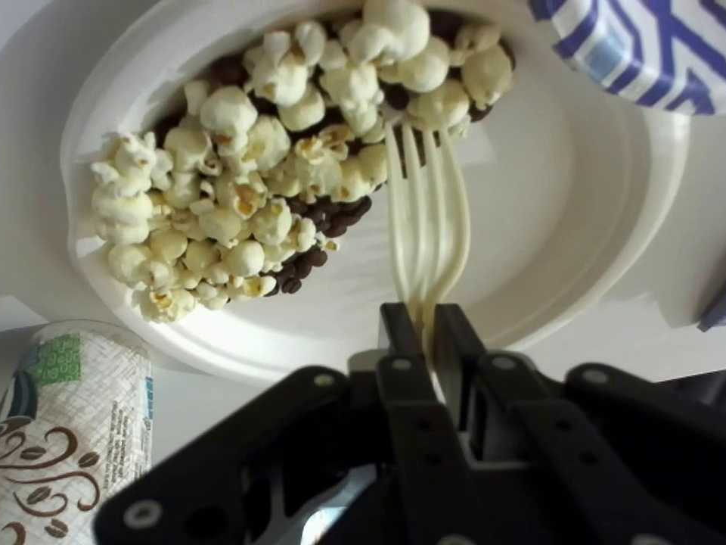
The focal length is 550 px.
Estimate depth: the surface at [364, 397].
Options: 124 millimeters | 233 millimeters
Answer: 124 millimeters
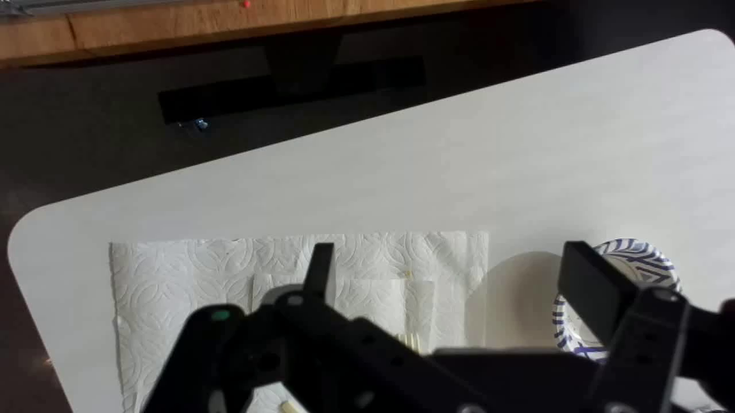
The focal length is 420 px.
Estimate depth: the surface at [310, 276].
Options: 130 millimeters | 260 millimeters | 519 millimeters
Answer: 130 millimeters
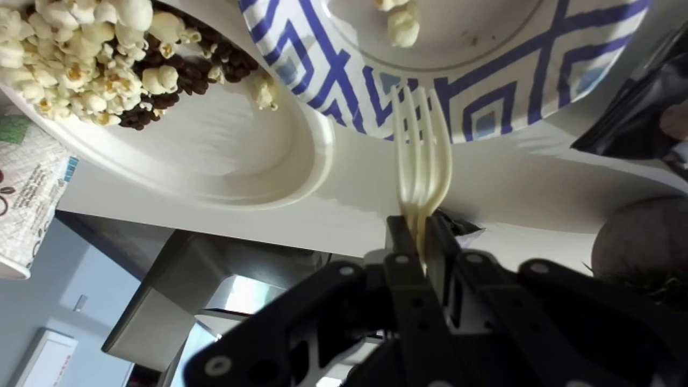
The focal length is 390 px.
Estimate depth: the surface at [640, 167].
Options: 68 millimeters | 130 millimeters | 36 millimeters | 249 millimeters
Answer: 249 millimeters
